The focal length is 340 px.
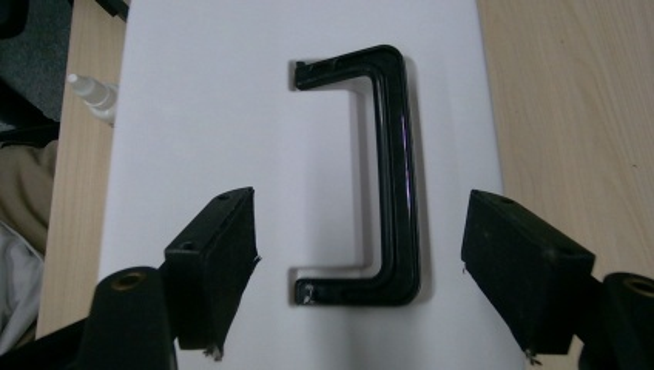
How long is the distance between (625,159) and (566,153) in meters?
0.05

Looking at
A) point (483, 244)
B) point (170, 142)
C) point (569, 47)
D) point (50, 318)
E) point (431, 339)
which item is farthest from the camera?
point (569, 47)

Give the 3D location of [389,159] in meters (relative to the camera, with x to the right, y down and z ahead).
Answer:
(0.027, -0.011, 0.142)

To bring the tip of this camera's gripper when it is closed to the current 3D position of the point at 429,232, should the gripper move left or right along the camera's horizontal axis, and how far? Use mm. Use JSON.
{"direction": "right", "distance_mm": 35}

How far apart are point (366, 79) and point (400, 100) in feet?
0.07

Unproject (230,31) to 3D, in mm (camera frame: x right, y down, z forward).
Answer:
(-47, -76, 165)

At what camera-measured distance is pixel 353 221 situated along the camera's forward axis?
14.3 centimetres

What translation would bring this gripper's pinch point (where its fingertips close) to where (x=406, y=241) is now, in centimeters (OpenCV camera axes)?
(2.3, 1.4, 2.2)

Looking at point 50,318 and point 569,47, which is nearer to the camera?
point 50,318

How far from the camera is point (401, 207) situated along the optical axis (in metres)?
0.14

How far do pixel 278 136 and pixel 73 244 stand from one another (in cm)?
25.8

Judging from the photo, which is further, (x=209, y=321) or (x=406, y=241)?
(x=406, y=241)

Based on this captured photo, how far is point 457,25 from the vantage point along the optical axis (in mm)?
159

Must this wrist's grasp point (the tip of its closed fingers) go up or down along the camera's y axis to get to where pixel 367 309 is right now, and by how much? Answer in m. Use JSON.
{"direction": "down", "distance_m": 0.042}

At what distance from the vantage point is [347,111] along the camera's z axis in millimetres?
153

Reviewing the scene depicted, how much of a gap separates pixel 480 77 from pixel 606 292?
0.379 feet

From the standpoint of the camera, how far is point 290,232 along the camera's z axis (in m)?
0.14

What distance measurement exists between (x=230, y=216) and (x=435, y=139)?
0.10 metres

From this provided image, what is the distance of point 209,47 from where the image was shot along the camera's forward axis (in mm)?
163

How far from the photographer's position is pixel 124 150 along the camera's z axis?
0.509 ft

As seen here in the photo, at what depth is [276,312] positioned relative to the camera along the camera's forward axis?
0.14m

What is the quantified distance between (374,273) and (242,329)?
0.06 m

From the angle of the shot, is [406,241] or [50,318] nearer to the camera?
[406,241]

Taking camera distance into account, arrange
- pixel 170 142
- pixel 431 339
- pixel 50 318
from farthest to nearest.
pixel 50 318
pixel 170 142
pixel 431 339

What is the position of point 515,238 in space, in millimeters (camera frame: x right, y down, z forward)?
(44, 12, 77)

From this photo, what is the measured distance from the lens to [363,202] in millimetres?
145

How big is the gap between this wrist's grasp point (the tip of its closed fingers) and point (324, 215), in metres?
0.03
